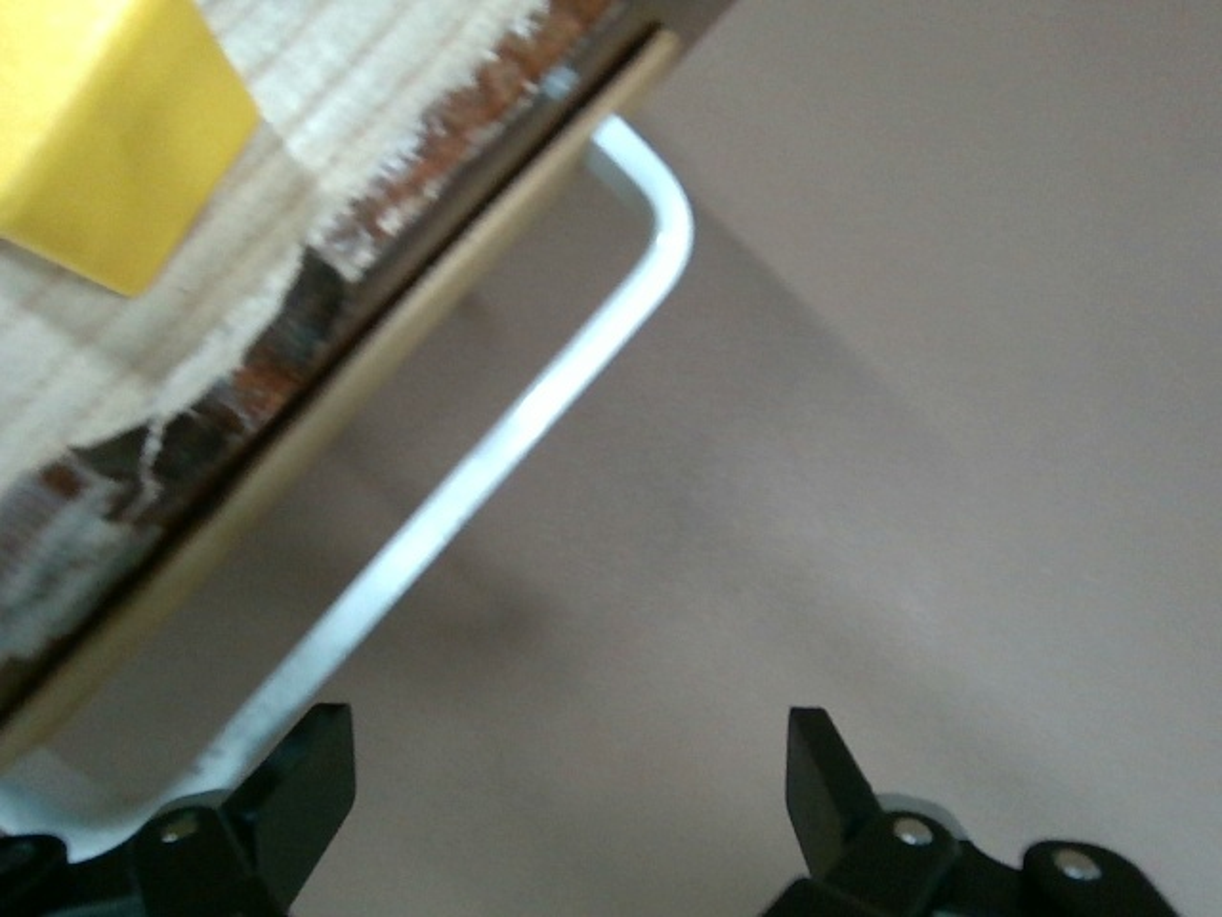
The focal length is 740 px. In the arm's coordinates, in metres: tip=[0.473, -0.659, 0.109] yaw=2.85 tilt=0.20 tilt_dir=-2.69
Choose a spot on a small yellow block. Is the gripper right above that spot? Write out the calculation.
Small yellow block: at (128, 113)
Spot straight below the gripper: (544, 647)
Error right in the picture: about -0.076 m
Error up in the picture: about 0.122 m
Picture right, in the arm's axes = (cos(yaw), sin(yaw)) = (cos(2.85), sin(2.85)) = (-0.958, 0.287)
Picture up, in the arm's axes = (-sin(yaw), cos(yaw)) = (-0.287, -0.958)
Move = error right * picture right + error up * picture up = -0.076 * (-0.958, 0.287) + 0.122 * (-0.287, -0.958) = (0.038, -0.139) m
New position = tip + move = (0.473, -0.659) + (0.038, -0.139) = (0.511, -0.798) m
Distance to move = sqrt(0.038^2 + (-0.139)^2) = 0.144 m
Lined up (within 0.02 m)? 0.144 >= 0.02, so no
